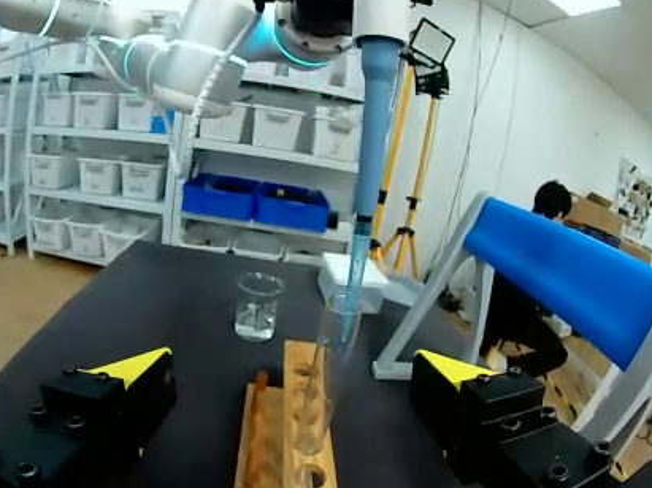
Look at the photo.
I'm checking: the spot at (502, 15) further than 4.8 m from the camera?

no

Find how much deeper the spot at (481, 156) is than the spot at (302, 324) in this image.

The spot at (481, 156) sits 1.97 m further back.

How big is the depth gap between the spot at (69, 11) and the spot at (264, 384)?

Roughly 0.06 m farther from the camera.

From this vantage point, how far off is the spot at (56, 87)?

Roughly 1.71 m.

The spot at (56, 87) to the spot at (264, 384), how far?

That's roughly 2.75 m.

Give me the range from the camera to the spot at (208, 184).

Roughly 2.10 m from the viewpoint.

